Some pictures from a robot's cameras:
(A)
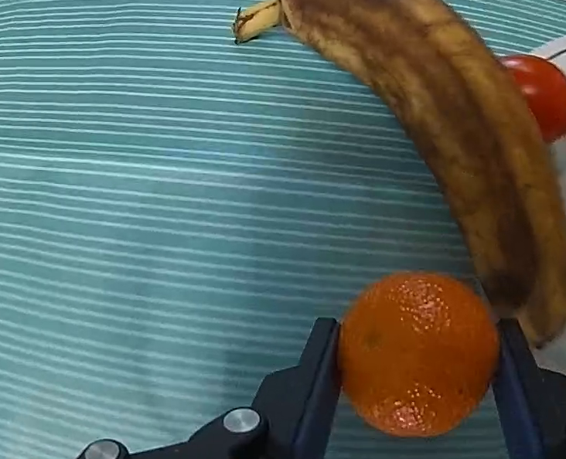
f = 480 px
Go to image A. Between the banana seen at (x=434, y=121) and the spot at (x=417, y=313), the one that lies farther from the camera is the banana seen at (x=434, y=121).
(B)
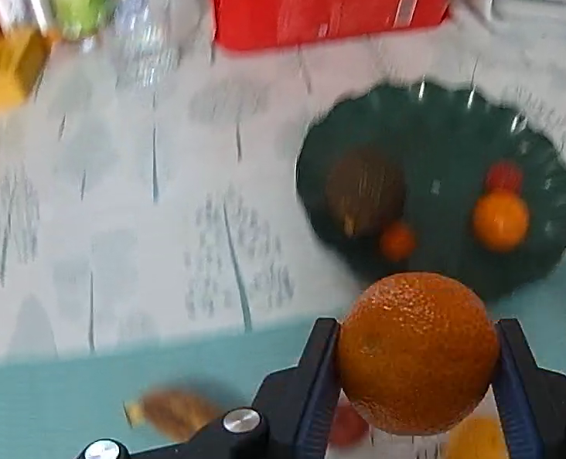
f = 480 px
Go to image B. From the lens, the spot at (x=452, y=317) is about 9.9cm away.
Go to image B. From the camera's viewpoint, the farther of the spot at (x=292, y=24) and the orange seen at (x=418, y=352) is the spot at (x=292, y=24).
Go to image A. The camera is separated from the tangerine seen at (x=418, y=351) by 9.5cm.
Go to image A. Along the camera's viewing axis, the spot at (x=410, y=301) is 10.0cm out.
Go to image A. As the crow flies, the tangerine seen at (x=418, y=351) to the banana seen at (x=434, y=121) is 6.2cm.
